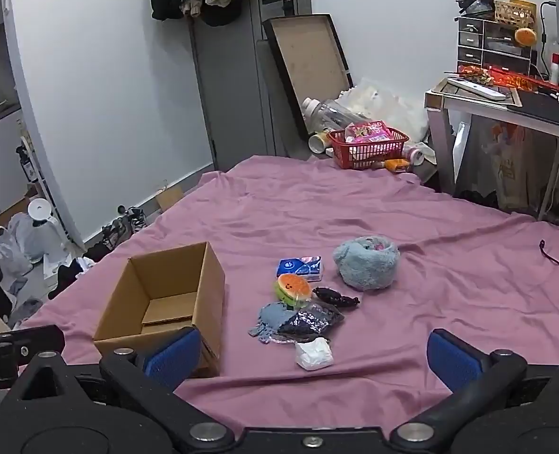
| estimated 3D distance, point (336, 407) to point (445, 138) (cm) | 66.8 |
| point (517, 443) range from camera (cm) | 4.2 |
| 3D dist point (517, 443) to point (277, 145) (cm) | 170.4 |
| farther object (point (277, 145) | point (445, 138)) | point (277, 145) |
| camera depth of point (199, 1) (cm) | 128.0 |
